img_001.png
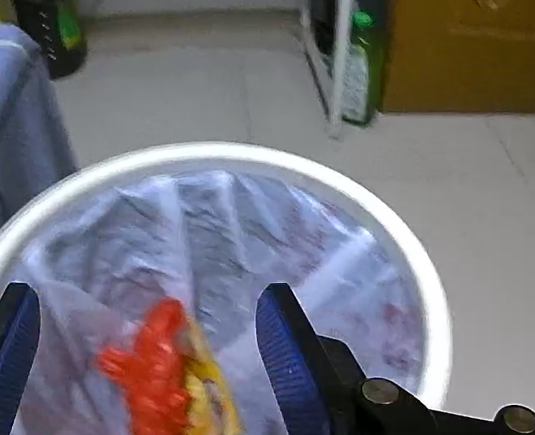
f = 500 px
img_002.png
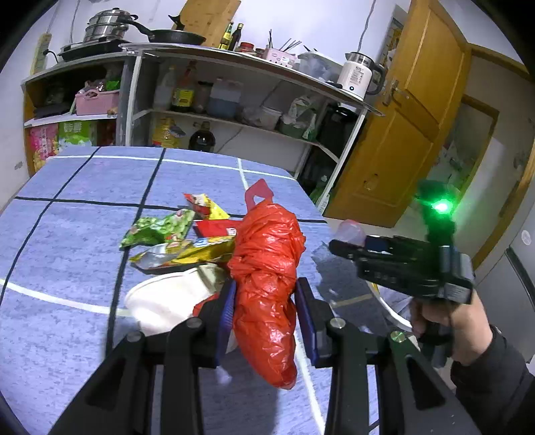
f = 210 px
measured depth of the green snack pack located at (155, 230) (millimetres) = 183
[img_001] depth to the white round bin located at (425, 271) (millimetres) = 250
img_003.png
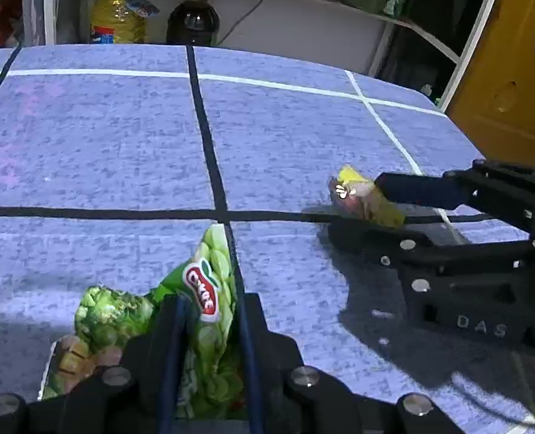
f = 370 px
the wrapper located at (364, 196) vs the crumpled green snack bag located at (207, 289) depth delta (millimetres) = 100
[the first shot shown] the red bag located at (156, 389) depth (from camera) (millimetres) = 341
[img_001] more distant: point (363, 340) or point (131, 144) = point (131, 144)
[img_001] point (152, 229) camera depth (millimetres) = 326
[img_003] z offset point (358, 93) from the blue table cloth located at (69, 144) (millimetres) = 155
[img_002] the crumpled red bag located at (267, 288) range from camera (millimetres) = 106
